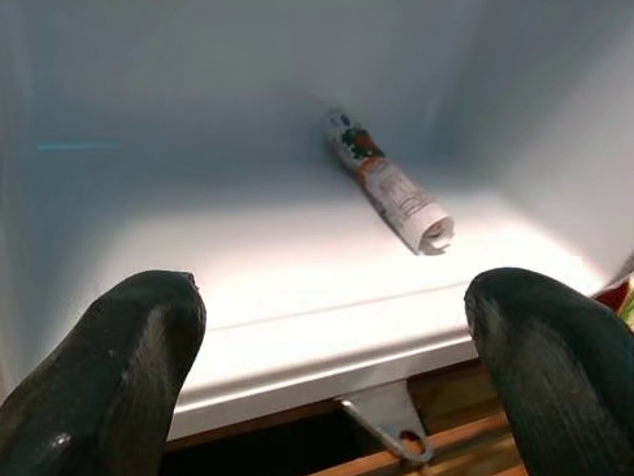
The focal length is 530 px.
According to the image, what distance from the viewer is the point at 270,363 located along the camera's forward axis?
252 millimetres

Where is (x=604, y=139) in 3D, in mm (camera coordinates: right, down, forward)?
(187, -64, 350)

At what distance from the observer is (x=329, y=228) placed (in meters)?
0.343

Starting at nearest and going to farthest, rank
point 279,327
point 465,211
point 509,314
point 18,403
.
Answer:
point 18,403, point 509,314, point 279,327, point 465,211

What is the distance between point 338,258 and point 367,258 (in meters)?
0.019

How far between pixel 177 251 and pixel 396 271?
0.436 feet

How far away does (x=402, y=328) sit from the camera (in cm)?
29.4

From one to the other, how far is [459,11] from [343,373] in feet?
0.951

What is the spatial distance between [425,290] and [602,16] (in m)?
0.208

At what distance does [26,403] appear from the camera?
2.37 inches

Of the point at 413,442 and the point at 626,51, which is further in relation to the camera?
the point at 626,51

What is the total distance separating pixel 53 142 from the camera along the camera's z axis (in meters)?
0.325

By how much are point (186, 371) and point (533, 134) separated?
0.361 metres

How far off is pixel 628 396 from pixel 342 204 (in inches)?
12.07

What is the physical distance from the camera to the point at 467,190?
1.379ft

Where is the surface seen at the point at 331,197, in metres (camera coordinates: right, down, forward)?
(0.010, -0.028, 0.370)

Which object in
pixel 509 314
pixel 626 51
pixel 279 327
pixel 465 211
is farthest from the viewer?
pixel 465 211

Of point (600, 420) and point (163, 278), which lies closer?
point (600, 420)

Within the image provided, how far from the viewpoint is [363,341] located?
0.279 m

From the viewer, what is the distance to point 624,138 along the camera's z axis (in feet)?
1.113

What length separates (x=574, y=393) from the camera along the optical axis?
0.230 feet

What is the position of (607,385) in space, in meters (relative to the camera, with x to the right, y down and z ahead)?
(0.035, 0.018, 0.065)
